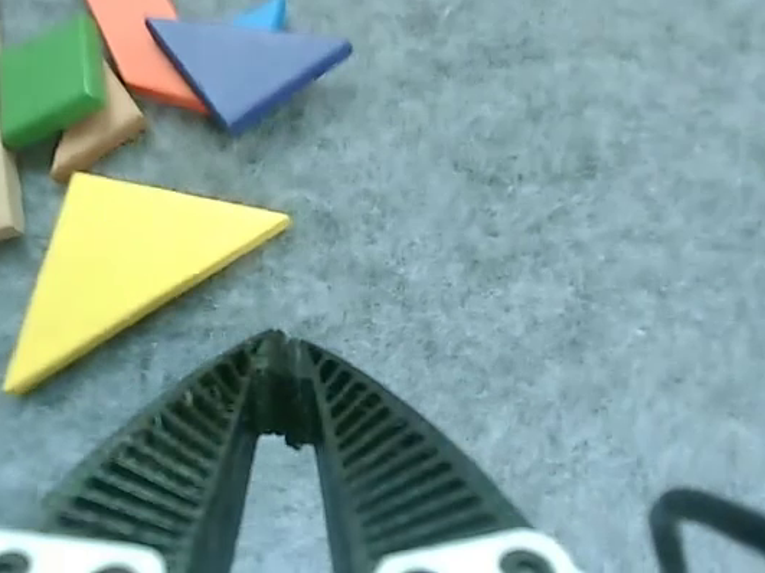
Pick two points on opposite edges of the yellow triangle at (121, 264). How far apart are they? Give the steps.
True span ≈ 4.8 cm
Opposite edges: (69, 181), (151, 311)
Span in the image = sqrt((151 - 69)^2 + (311 - 181)^2) = 154 px
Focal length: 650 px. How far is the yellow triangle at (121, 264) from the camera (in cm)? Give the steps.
Depth = focal length * true span / span in the image = 650 * 4.8 / 154 = 20.3 cm
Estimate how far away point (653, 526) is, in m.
0.18
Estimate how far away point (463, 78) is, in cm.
21.9
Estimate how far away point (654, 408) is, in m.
0.19
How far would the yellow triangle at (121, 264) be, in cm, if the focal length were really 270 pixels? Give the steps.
Depth = focal length * true span / span in the image = 270 * 4.8 / 154 = 8.4 cm
